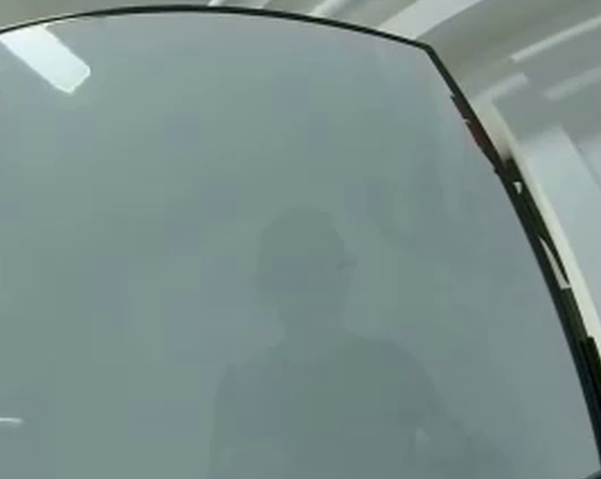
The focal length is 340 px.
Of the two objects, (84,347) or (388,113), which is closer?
(84,347)

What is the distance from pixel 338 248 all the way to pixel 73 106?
32.8cm

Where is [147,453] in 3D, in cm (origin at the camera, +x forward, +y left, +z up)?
(18.2, 10.5, -13.0)

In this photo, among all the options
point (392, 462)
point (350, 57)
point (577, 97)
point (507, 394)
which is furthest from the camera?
point (577, 97)

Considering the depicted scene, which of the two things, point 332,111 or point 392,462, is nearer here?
point 392,462

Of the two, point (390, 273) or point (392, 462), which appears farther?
point (390, 273)

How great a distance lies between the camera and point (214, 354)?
0.229 meters

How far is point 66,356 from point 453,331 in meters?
0.311

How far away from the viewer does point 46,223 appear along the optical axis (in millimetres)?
269

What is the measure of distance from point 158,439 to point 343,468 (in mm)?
129

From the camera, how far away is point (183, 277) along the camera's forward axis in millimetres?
260

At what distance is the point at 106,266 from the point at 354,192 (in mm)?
230

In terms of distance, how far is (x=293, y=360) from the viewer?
9.28 inches

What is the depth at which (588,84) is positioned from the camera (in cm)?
69.0

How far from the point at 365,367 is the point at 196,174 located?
0.747 ft

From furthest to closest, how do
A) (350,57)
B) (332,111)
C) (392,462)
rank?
(350,57)
(332,111)
(392,462)

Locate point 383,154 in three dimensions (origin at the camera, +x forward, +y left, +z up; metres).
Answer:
(0.392, -0.091, 0.099)

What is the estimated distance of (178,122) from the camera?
0.360 m

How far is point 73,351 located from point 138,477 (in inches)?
3.95

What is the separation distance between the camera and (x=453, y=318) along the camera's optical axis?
28.4cm

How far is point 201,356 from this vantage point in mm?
227

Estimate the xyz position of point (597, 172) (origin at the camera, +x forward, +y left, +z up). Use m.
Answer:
(0.605, -0.617, 0.195)

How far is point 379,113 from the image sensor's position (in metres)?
0.439
